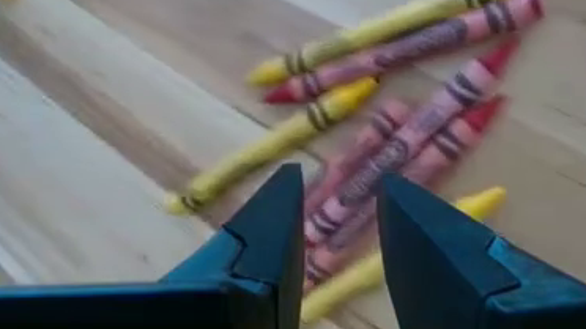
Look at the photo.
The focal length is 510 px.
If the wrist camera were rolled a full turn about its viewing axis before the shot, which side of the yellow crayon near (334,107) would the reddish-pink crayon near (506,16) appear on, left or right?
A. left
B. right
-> B. right
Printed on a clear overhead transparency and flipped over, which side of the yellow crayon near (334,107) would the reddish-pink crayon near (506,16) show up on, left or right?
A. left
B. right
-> A. left
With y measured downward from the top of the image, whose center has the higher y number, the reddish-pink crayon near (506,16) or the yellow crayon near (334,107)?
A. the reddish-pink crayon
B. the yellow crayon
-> B. the yellow crayon
